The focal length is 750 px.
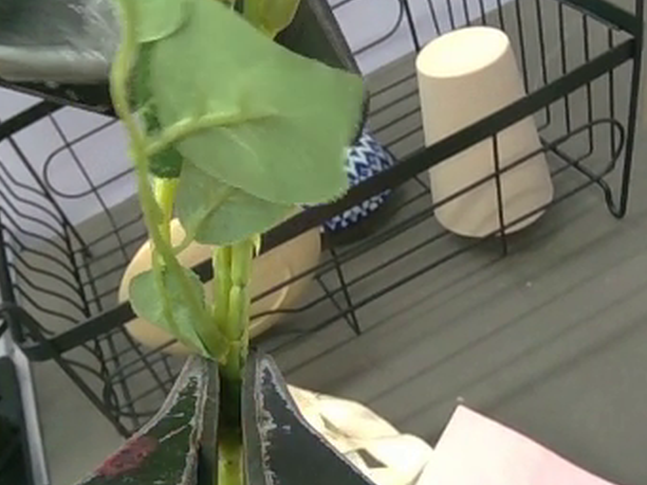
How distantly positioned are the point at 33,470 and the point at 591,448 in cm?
38.4

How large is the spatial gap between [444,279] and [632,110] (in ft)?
0.566

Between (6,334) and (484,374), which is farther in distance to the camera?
(6,334)

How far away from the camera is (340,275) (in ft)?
1.902

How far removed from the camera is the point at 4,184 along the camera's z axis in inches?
29.30

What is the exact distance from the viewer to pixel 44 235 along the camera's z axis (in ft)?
2.488

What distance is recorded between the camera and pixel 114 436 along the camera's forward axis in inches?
21.26

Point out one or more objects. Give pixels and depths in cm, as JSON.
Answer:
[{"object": "beige cup", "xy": [467, 86], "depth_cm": 48.4}]

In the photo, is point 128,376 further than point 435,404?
Yes

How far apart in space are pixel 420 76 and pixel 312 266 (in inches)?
5.99

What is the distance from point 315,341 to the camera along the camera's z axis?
56.0 cm

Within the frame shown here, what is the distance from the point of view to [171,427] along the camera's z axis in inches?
4.00

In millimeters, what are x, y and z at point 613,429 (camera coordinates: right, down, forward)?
(171, 111, 451)

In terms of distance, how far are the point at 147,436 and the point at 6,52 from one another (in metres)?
0.085

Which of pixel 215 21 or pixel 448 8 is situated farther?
pixel 448 8

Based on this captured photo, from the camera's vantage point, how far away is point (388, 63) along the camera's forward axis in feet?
2.689

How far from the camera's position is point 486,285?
55.6 cm

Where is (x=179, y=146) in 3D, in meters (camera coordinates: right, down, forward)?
(-0.021, -0.014, 0.109)
